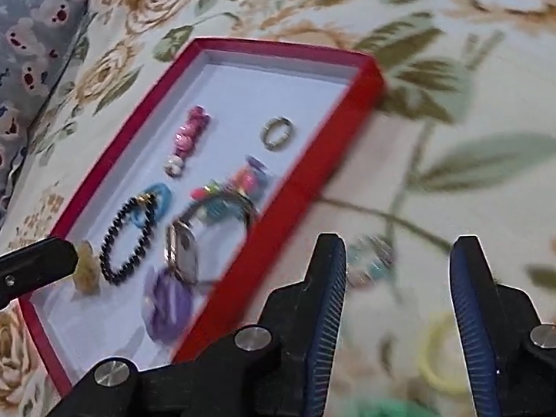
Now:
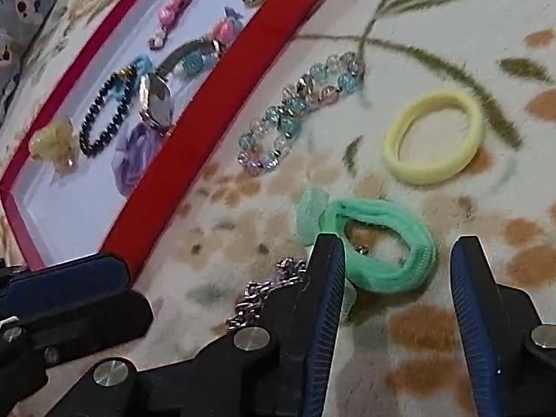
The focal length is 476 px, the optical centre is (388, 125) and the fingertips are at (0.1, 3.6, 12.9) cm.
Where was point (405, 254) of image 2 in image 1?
out of view
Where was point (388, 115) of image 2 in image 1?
[420, 317]
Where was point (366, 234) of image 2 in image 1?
out of view
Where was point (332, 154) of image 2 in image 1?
[367, 350]
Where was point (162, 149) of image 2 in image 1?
[195, 315]
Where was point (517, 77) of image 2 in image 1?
[542, 287]
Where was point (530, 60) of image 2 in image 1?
[555, 269]
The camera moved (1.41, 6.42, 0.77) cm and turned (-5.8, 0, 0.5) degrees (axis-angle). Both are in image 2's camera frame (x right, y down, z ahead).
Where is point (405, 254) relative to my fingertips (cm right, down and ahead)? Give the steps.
Same point in image 1: out of view, so can't triangulate
Depth by eye ~ 14.3 cm
Right of the camera = (x - centre x) * depth / focal length = (405 - 388) * 14.3 / 476 = 0.5 cm
Down from the camera = (y - centre y) * depth / focal length = (254 - 125) * 14.3 / 476 = 3.9 cm
Offset = (right, down, depth) - fingertips = (0.5, 3.9, 14.3) - (0.1, 3.6, 12.9) = (0.4, 0.3, 1.4) cm
Between the fingers? maybe
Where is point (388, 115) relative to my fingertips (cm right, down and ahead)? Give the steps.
Same point in image 1: (420, 317)
Lens distortion: too large to triangulate
Depth by eye ~ 19.0 cm
Right of the camera = (x - centre x) * depth / focal length = (388 - 388) * 19.0 / 476 = 0.0 cm
Down from the camera = (y - centre y) * depth / focal length = (115 - 125) * 19.0 / 476 = -0.4 cm
Offset = (right, down, depth) - fingertips = (0.0, -0.4, 19.0) - (0.1, 3.6, 12.9) = (-0.1, -4.0, 6.1) cm
Between the fingers? no
